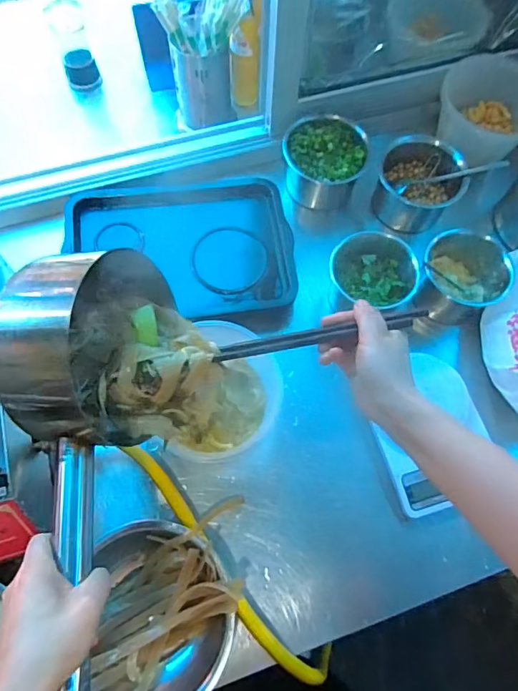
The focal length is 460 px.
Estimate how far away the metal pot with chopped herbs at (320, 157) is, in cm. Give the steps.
Edge pixels: (325, 115), (325, 212)
Real size ~ 15.4 cm
Size in pixels = 212 - 115 = 97 px
Distance = focal length * real size / size in pixels = 460 * 15.4 / 97 = 73.0 cm
